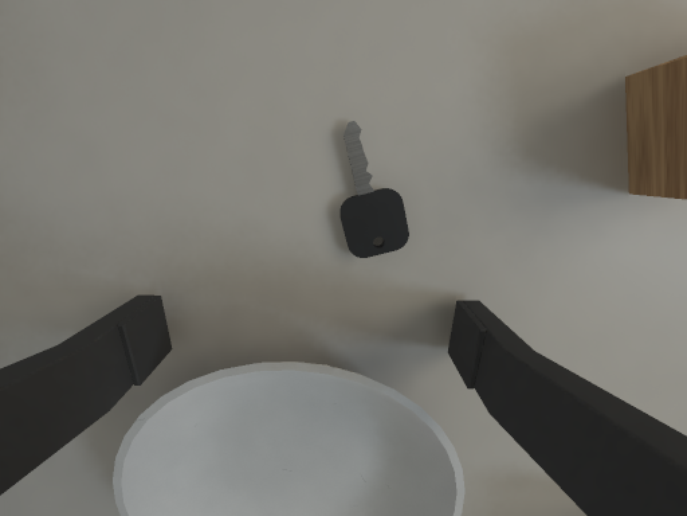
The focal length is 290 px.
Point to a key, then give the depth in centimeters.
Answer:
(371,207), 9.5 centimeters

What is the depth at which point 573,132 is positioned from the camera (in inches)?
3.64

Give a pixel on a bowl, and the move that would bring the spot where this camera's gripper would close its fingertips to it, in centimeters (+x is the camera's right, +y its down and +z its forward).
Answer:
[286, 449], offset (-1.3, 5.9, 1.8)

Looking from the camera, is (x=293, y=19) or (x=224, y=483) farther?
(x=224, y=483)

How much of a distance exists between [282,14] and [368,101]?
0.03 meters

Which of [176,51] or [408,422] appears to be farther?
[408,422]

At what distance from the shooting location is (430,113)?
3.56 inches

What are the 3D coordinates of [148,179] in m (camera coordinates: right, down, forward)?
(-0.065, -0.026, 0.095)

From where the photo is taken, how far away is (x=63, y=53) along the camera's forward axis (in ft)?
0.28

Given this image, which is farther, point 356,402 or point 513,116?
point 356,402

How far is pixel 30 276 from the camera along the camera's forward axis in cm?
10.5

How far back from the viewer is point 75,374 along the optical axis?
0.07 meters

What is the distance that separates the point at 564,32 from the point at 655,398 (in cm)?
15.3

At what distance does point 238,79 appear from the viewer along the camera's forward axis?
0.09m

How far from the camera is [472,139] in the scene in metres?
0.09

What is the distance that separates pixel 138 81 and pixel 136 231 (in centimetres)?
4.8

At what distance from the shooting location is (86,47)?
0.08 metres

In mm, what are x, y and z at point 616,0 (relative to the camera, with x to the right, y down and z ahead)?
(78, -74, 82)

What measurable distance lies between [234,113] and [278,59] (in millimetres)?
21
